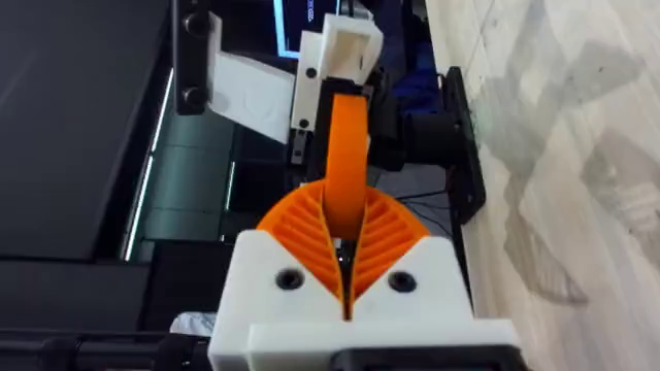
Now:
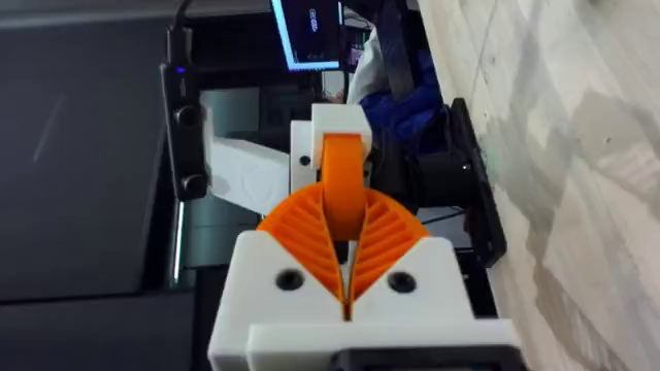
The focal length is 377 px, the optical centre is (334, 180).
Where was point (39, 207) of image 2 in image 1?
out of view
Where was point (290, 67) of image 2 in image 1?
[280, 54]
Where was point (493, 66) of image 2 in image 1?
[494, 28]
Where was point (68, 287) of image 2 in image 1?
[13, 246]
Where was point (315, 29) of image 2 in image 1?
[310, 19]
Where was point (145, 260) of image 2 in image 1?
[102, 228]
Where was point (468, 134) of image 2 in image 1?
[460, 98]
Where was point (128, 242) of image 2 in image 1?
[86, 208]
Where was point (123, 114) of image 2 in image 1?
[98, 77]
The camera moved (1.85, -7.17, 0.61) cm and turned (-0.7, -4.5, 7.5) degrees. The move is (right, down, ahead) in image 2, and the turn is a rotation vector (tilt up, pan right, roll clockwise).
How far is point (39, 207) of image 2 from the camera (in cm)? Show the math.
Same point in image 1: out of view, so can't triangulate
Estimated depth ≈ 247.0 cm
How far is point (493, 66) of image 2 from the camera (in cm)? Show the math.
Same point in image 1: (494, 28)
Lens distortion: small
Corrected for the turn = (494, 28) rotated by (0.7, 4.5, -7.5) degrees = (508, -5)
Shift in y = -5 − 66 = -71 px
Pixels from centre = -5 − 180 = -185 px
Depth = (focal length × move down − pixels from centre × move ahead) ÷ shift = (377 × (-7.17) − (-185) × 0.61) ÷ (-71) = (-2703.09 − (-112.85)) ÷ (-71) = -2590.24 ÷ (-71) = 36.5 cm
